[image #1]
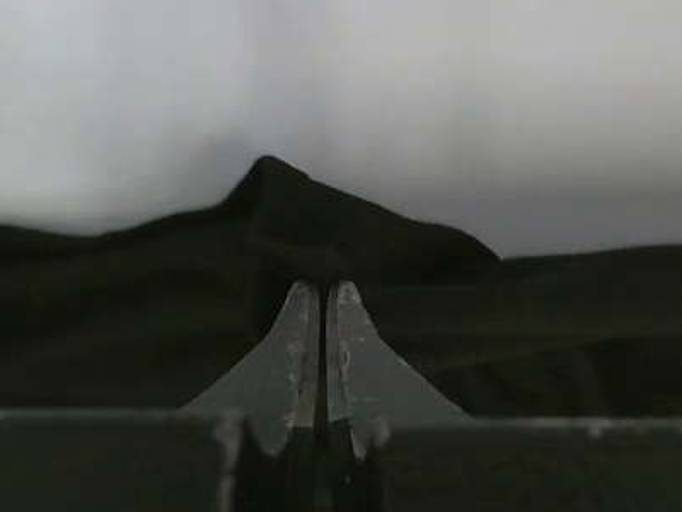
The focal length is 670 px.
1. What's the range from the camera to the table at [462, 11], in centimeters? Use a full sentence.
The camera's distance to the table at [462, 11] comes out to 22.8 cm.
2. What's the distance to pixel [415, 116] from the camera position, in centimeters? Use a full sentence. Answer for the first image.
Pixel [415, 116] sits 23.2 cm from the camera.
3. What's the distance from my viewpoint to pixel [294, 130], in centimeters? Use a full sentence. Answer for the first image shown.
Relative to the camera, pixel [294, 130] sits at a depth of 22.7 cm.
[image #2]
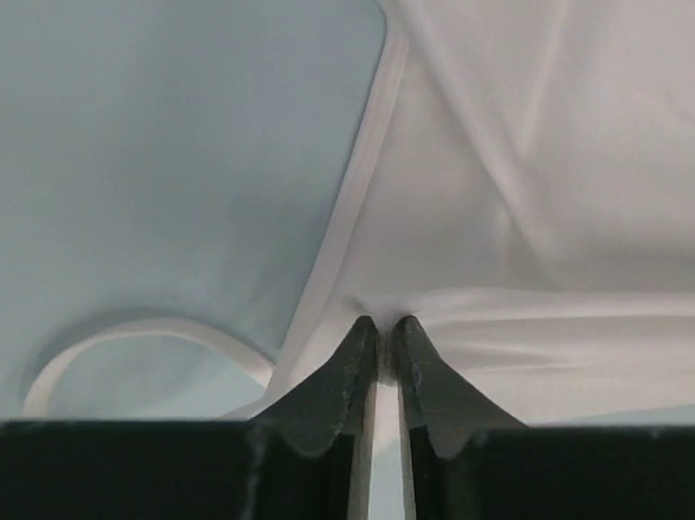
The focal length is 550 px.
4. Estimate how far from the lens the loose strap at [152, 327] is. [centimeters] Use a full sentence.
From where the picture was taken, the loose strap at [152, 327] is about 18.4 cm away.
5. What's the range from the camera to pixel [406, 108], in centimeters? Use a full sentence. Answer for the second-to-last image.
The camera sees pixel [406, 108] at a depth of 23.1 cm.
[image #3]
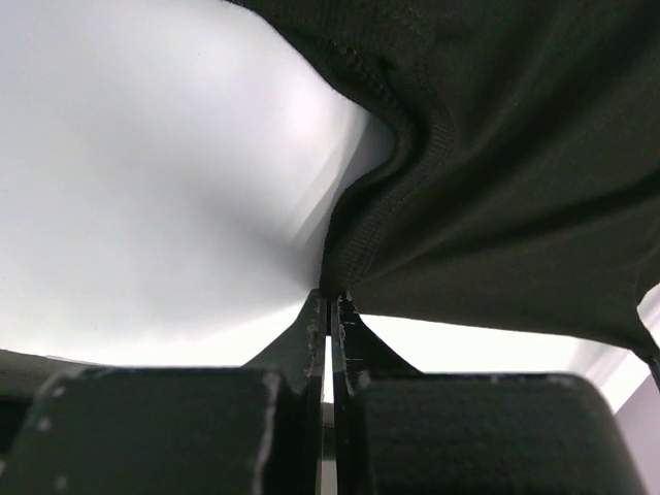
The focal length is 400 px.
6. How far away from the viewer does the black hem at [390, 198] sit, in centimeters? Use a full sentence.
In this image, the depth of the black hem at [390, 198] is roughly 14.0 cm.
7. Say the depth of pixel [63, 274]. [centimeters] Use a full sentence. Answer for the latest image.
The estimated depth of pixel [63, 274] from the camera is 10.5 cm.
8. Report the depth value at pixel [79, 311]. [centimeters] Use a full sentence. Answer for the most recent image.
Looking through the camera, pixel [79, 311] is about 11.2 cm away.
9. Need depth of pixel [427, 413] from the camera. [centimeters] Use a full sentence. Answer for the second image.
Along the camera's viewing axis, pixel [427, 413] is 8.2 cm out.
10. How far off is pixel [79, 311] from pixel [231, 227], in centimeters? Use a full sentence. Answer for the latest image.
The vector from pixel [231, 227] to pixel [79, 311] has a length of 4.8 cm.
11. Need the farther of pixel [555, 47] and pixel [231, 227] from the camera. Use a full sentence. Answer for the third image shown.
In terms of distance to the camera, between pixel [555, 47] and pixel [231, 227] the larger belongs to pixel [555, 47].
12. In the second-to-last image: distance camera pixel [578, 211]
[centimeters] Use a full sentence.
The camera sees pixel [578, 211] at a depth of 19.1 cm.
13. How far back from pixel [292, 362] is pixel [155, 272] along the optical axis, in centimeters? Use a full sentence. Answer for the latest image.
Pixel [155, 272] is farther from the camera than pixel [292, 362] by 3.6 cm.
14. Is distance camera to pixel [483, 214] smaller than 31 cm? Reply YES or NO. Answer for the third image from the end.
YES.
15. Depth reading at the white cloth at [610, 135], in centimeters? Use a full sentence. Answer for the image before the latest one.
Relative to the camera, the white cloth at [610, 135] sits at a depth of 18.6 cm.
